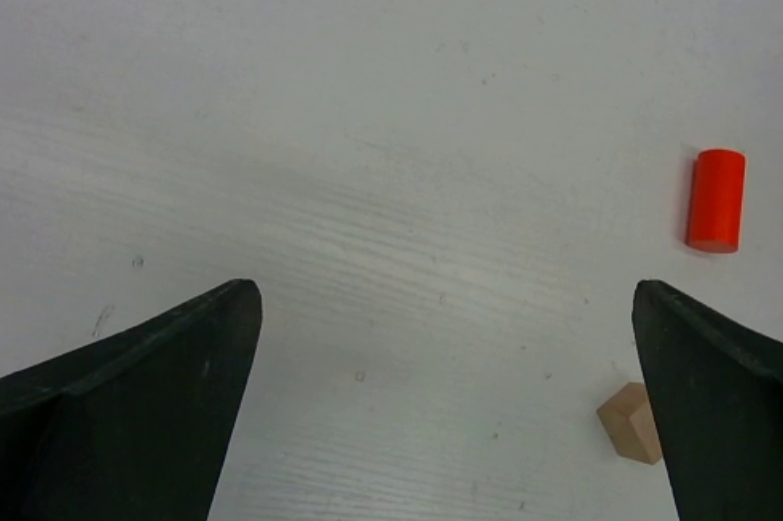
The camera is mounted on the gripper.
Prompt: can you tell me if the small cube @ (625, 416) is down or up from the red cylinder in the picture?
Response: down

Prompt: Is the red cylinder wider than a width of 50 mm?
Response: no

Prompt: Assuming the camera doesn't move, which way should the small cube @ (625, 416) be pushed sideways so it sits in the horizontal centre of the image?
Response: left

